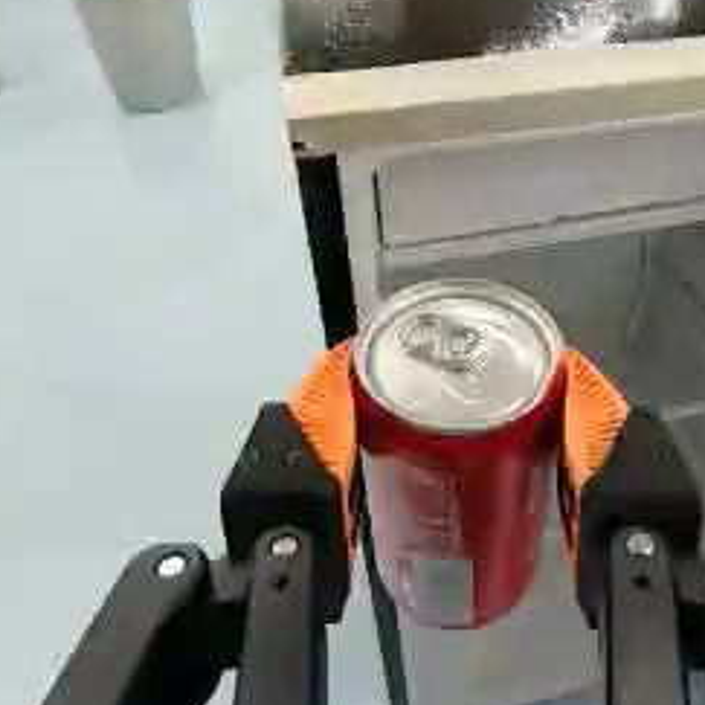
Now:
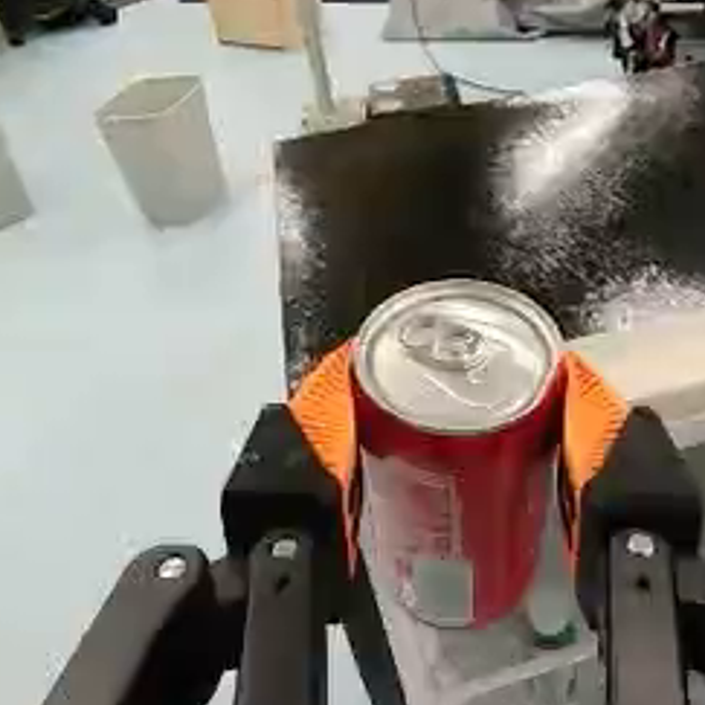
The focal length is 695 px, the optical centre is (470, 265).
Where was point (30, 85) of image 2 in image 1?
out of view
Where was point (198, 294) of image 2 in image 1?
[171, 177]
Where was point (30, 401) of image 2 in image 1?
out of view
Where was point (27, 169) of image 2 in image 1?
out of view
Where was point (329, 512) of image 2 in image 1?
on the gripper
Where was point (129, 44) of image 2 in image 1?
out of view
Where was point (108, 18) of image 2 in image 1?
out of view
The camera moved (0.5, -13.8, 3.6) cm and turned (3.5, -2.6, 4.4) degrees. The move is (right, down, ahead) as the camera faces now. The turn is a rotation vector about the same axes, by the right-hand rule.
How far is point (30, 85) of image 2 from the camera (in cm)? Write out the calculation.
In image 1: out of view, so can't triangulate
Estimated depth: about 353.5 cm
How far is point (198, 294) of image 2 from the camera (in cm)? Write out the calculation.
In image 1: (171, 177)
Lens distortion: small
Without the rotation = (171, 177) rotated by (-3.5, 2.6, -4.4) degrees = (205, 242)
Disparity in y = 242 - 294 = -52 px
Pixels from centre = 242 - 265 = -23 px
Depth = (focal length * move down - pixels from centre * move ahead) / disparity = (695 * (-13.8) - (-23) * 3.6) / (-52) = (-9591 - (-82.8)) / (-52) = -9508.2 / (-52) = 182.9 cm
